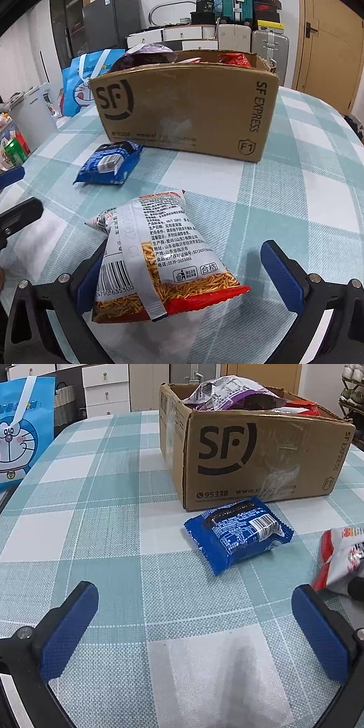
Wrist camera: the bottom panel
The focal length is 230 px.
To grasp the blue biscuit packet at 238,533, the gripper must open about 2.4 inches.
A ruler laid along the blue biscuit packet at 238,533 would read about 3.4 inches.
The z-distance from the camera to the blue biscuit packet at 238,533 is 8.4 inches.
